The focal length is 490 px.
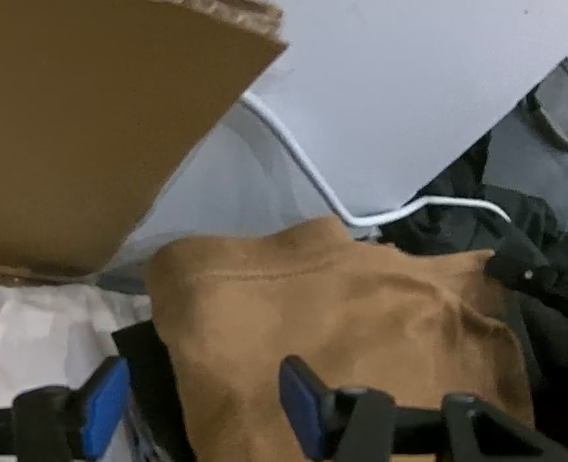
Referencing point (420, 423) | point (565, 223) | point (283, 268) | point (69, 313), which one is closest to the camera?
point (420, 423)

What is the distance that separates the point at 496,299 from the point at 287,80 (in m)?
0.209

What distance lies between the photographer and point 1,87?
0.143 meters

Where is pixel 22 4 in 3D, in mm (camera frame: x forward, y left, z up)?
(117, 74, 68)

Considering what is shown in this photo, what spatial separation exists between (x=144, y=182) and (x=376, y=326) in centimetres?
12.4

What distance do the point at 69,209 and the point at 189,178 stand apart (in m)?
0.066

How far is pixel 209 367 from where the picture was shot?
164mm

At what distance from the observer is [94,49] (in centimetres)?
14.0

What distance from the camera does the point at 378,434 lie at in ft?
0.267

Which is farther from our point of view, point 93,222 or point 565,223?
point 565,223

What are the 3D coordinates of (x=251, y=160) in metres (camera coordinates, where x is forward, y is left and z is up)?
(0.261, 0.017, 0.038)

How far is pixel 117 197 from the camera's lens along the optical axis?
215 mm

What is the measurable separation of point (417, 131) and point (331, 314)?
0.135 m

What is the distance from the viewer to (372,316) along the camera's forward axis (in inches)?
8.77

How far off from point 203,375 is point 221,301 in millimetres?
31

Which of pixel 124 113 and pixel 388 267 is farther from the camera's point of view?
pixel 388 267

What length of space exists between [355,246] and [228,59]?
4.65 inches

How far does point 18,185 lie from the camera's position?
0.622ft

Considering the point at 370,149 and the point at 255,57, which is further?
the point at 370,149

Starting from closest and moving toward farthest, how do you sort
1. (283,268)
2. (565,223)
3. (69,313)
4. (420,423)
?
(420,423) → (283,268) → (69,313) → (565,223)

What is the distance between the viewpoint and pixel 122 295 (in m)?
0.269

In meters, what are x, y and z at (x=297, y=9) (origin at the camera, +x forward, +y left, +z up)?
(0.199, -0.009, 0.097)

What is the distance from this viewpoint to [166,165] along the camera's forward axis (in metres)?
0.201
